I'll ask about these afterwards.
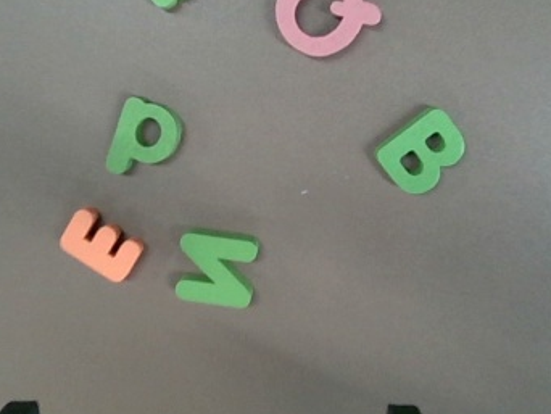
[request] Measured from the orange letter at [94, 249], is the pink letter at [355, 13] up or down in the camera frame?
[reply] up
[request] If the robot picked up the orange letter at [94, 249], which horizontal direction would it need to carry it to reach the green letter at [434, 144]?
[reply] right
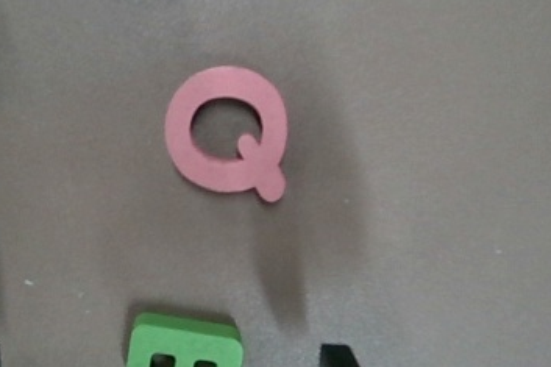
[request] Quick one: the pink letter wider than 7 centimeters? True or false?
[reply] false
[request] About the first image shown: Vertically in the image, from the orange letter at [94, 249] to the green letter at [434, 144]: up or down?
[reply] up
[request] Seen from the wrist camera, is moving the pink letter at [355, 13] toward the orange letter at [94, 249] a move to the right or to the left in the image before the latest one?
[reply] left
